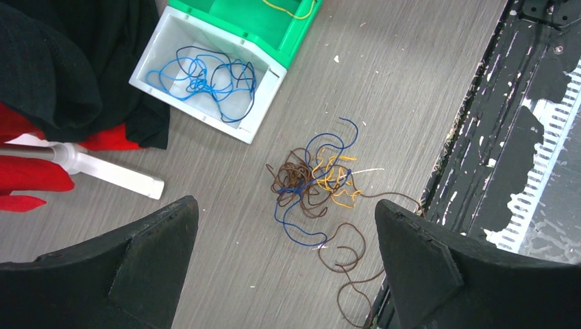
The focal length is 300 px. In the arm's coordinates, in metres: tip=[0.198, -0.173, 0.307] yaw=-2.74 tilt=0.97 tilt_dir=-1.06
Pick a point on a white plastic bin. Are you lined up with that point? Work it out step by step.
White plastic bin: at (182, 31)
Going straight down, the gripper lands at: (319, 196)
Gap right in the picture ≈ -0.195 m
Gap up in the picture ≈ 0.242 m
Picture right, in the arm's axes = (cos(yaw), sin(yaw)) = (cos(-2.74), sin(-2.74)) = (-0.920, -0.391)
Picture up, in the arm's axes = (-sin(yaw), cos(yaw)) = (0.391, -0.920)
Move = gap right × picture right + gap up × picture up = -0.195 × (-0.920, -0.391) + 0.242 × (0.391, -0.920) = (0.274, -0.146) m
Goal = tip + move = (0.198, -0.173) + (0.274, -0.146) = (0.472, -0.319) m
Distance to move = √(0.274² + (-0.146)²) = 0.310 m
Lined up (within 0.02 m)? 0.310 ≥ 0.02, so no
